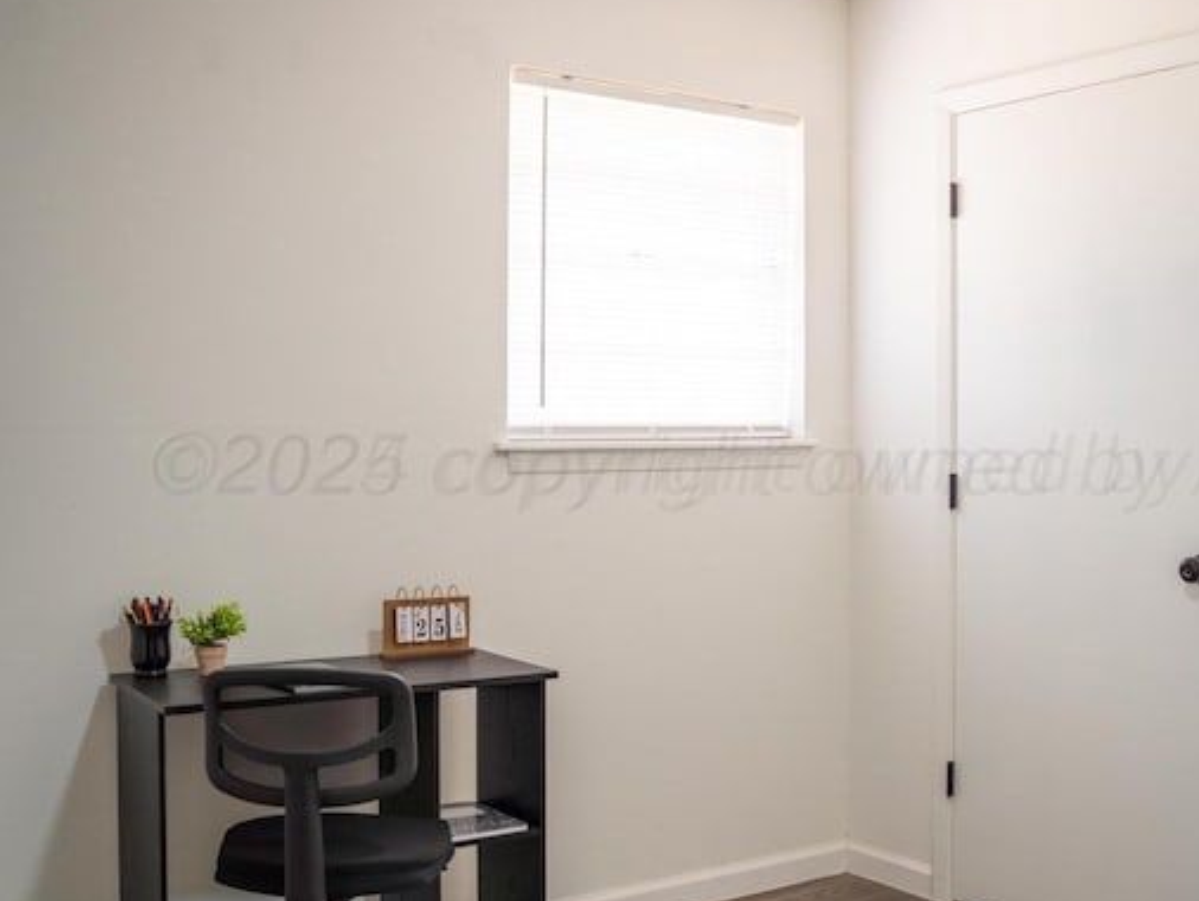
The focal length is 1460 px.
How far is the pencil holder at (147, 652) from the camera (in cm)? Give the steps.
Edge pixels: (149, 624), (149, 676)
Physical size ≈ 11.1 cm
Size in the image = 676 - 624 = 52 px
Depth = focal length × physical size / size in the image = 1460 × 11.1 / 52 = 311.7 cm
